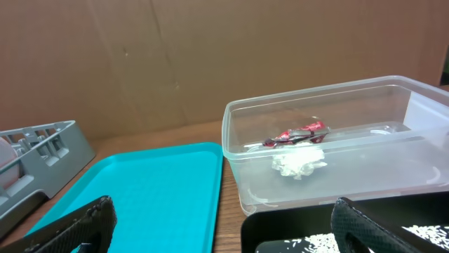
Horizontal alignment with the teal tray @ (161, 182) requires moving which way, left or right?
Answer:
Left
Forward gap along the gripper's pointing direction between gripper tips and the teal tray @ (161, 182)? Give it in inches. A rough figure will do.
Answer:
Roughly 11 in
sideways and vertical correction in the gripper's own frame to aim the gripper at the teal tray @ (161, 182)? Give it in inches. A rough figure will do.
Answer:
Left by 5 in, then down by 8 in
